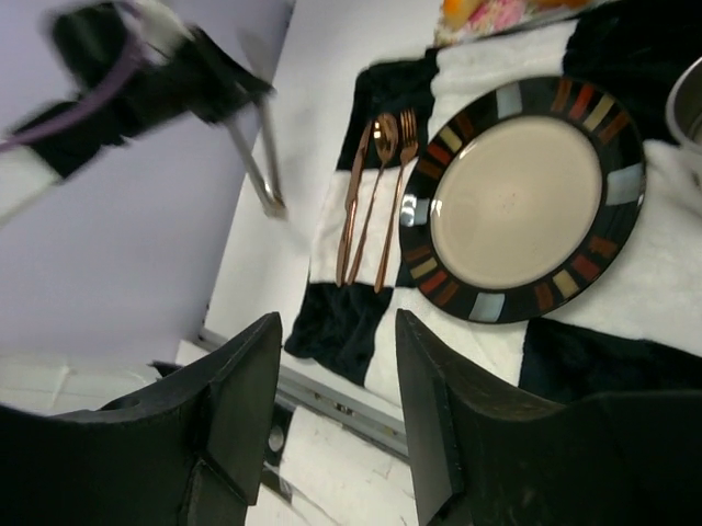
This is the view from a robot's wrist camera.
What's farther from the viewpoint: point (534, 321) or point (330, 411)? point (330, 411)
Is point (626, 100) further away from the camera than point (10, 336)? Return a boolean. false
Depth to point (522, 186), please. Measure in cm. 37.7 cm
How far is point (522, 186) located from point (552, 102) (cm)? 7.4 cm
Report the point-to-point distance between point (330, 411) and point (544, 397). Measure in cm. 25.7 cm
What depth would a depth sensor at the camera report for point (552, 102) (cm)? 36.5 cm
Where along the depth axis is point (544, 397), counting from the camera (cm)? 32.4 cm
